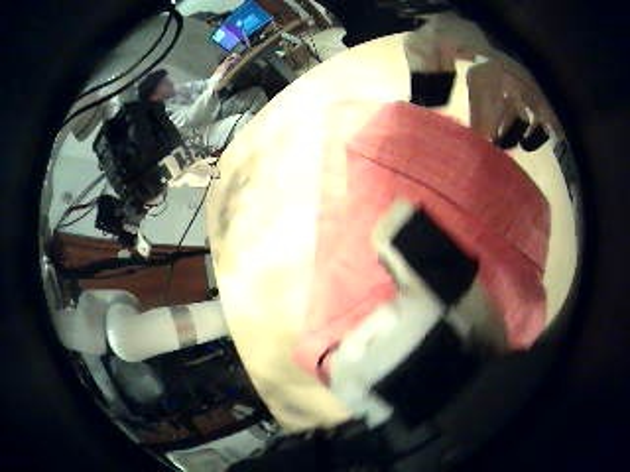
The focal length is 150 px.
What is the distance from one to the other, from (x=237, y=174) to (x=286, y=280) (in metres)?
0.254

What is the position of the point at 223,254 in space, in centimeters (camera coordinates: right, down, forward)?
(-18.7, 4.9, 29.2)

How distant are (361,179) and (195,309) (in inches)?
15.47

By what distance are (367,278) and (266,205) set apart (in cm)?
17.9

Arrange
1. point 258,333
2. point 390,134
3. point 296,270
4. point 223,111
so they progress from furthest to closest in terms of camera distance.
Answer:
point 223,111 > point 258,333 > point 296,270 > point 390,134

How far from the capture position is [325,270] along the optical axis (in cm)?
15.8

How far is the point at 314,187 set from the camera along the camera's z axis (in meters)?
0.186

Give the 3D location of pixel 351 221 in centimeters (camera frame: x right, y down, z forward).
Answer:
(4.2, -1.1, 14.8)

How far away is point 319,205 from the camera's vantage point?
0.171m

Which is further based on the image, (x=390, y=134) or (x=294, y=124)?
(x=294, y=124)

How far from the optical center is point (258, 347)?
21.5 cm

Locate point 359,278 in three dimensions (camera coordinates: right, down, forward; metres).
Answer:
(0.049, 0.046, 0.139)

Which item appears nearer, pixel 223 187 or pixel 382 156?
pixel 382 156

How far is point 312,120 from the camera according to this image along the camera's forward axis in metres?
0.202

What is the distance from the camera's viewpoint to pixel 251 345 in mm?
227

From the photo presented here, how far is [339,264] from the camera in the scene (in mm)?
151

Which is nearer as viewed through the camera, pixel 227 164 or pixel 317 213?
pixel 317 213

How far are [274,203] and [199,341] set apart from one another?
0.336m

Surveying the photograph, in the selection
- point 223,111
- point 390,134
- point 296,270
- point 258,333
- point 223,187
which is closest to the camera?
point 390,134

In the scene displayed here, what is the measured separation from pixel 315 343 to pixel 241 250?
196 mm

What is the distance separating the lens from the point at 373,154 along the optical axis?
141 millimetres

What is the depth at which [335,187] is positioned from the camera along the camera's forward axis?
16.2 centimetres

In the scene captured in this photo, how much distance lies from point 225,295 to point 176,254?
16.8cm
